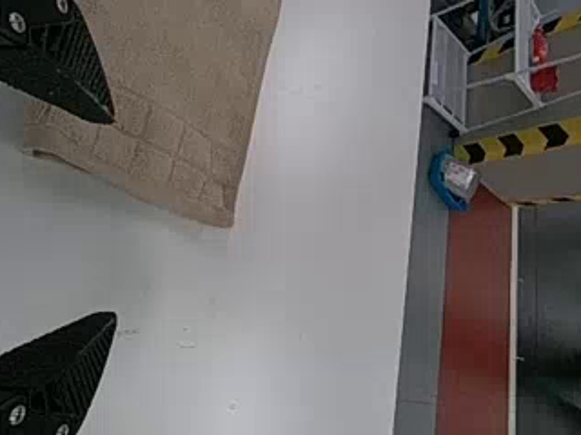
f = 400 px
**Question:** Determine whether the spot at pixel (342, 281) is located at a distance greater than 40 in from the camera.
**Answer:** no

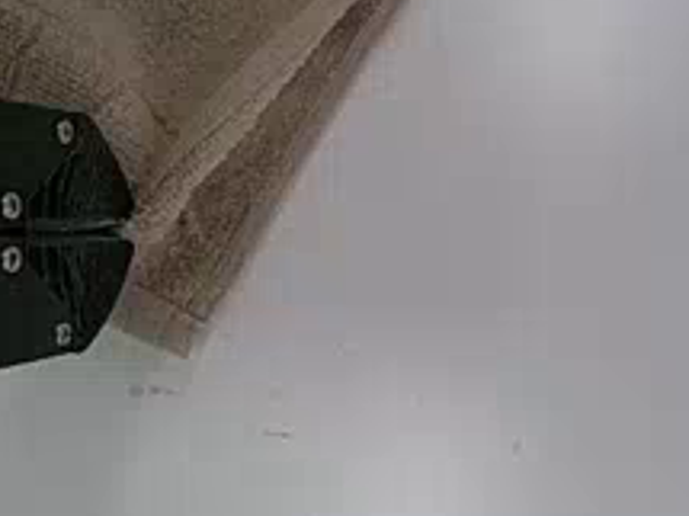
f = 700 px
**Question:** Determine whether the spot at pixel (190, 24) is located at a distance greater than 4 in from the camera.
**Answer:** yes

